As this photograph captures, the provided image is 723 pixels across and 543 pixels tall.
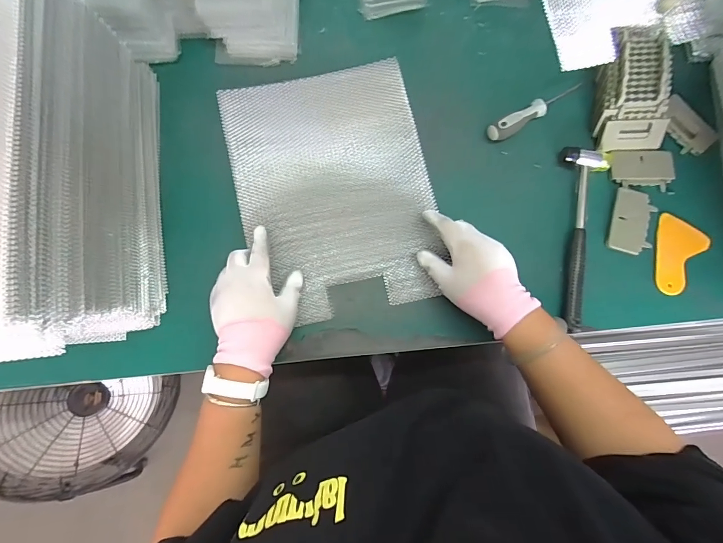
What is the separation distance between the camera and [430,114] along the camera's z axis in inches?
20.72

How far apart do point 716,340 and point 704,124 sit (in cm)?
44.6

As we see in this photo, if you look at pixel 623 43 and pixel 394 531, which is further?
pixel 623 43

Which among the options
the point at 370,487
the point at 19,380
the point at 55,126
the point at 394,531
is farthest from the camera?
the point at 19,380

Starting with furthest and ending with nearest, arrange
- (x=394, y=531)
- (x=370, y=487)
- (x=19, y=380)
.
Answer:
(x=19, y=380), (x=370, y=487), (x=394, y=531)

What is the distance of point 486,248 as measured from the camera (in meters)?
0.413

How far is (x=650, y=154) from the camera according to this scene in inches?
19.77

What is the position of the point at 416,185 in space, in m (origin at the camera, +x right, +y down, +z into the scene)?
(0.074, -0.115, 0.490)

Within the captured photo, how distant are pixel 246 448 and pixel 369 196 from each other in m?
0.332

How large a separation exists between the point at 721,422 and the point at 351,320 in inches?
31.12

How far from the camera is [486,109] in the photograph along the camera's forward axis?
51.2 centimetres

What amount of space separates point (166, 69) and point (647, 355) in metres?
1.094

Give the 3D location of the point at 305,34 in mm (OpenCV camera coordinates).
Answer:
(-80, -334, 519)

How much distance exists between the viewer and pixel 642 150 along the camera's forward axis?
1.658 ft

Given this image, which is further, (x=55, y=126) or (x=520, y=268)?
(x=520, y=268)

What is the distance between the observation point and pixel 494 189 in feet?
1.704

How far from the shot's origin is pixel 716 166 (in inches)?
20.39

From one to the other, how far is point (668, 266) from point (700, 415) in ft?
1.643

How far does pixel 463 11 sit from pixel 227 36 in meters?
0.331

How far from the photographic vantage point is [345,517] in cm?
23.6

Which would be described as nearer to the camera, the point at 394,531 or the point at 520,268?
the point at 394,531

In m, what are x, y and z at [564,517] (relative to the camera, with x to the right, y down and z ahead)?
(0.126, 0.153, 0.229)

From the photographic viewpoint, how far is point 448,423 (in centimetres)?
31.3
